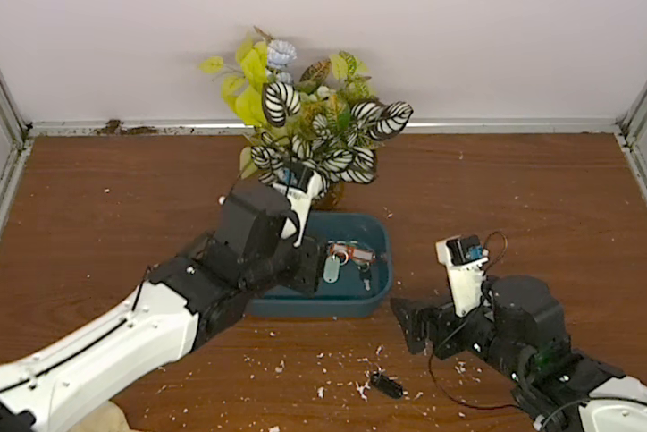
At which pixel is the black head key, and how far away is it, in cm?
(382, 383), 90.9 cm
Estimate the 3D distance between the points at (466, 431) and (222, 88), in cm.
60.4
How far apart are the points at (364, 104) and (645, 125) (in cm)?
64.7
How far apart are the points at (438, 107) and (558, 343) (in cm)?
65.2
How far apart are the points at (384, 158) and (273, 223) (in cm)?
34.7
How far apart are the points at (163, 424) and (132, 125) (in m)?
0.615
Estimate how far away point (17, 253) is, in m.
1.097
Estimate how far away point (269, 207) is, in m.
0.646
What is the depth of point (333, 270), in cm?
102.8
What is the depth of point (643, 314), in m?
0.994
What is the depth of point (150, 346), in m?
0.547
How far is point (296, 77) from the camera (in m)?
1.016
